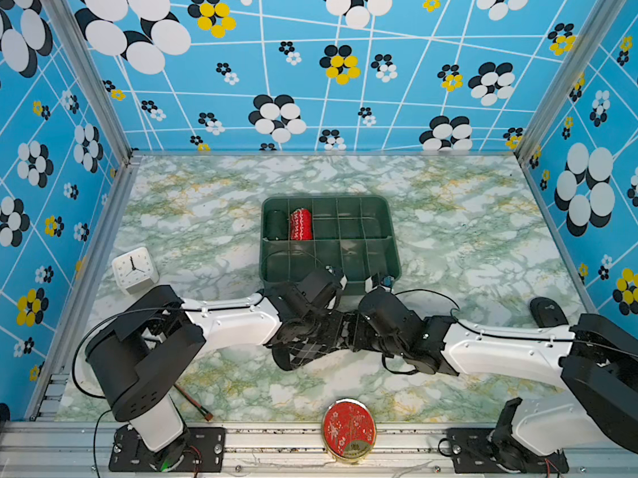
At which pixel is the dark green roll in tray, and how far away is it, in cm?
(276, 218), 102.2 cm
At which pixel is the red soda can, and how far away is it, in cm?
(301, 222), 100.0 cm
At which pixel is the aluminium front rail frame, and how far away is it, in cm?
(83, 477), 72.0 cm
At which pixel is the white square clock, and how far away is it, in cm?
(135, 271), 95.3 cm
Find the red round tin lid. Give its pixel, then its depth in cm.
(350, 428), 74.7 cm
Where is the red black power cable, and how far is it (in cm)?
(208, 416), 78.9 cm
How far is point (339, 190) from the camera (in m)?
1.144
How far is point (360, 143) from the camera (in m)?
1.245
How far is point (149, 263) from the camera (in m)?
0.964
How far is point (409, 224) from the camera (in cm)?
107.0
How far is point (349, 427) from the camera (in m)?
0.748
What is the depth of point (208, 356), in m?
0.863
